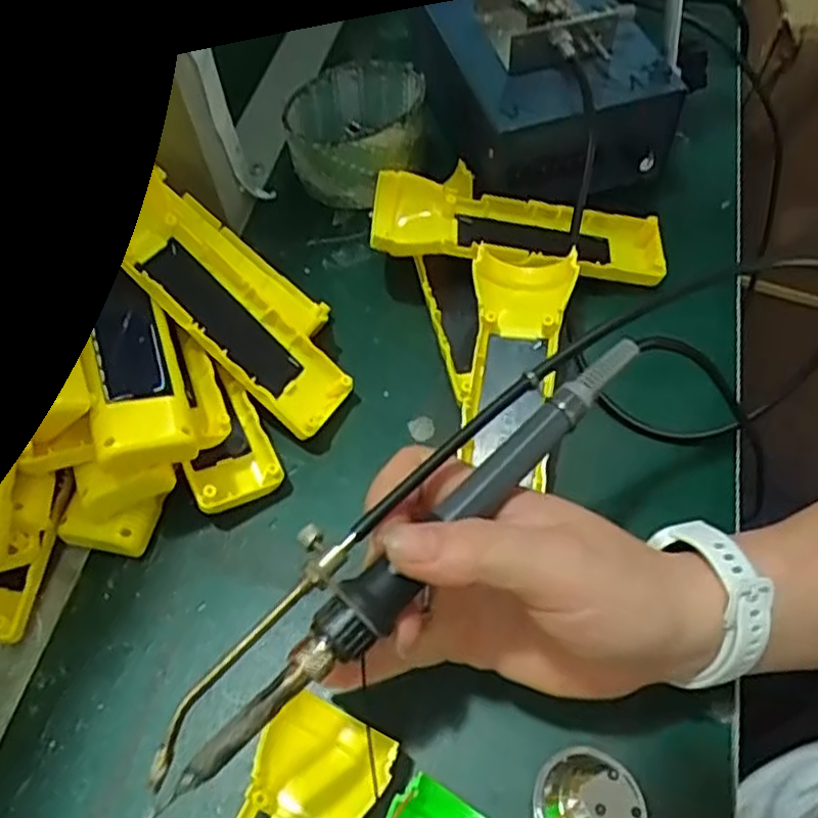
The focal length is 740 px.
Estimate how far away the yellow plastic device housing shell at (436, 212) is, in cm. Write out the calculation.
Opposite edges: (372, 205), (661, 238)
Physical size ~ 16.5 cm
Apparent size = sqrt((661 - 372)**2 + (238 - 205)**2) = 291 px
Depth = focal length * physical size / apparent size = 740 * 16.5 / 291 = 42.0 cm
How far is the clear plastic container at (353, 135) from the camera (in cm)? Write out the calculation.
Opposite edges: (353, 60), (353, 210)
Physical size ~ 9.5 cm
Apparent size = 210 - 60 = 150 px
Depth = focal length * physical size / apparent size = 740 * 9.5 / 150 = 46.9 cm
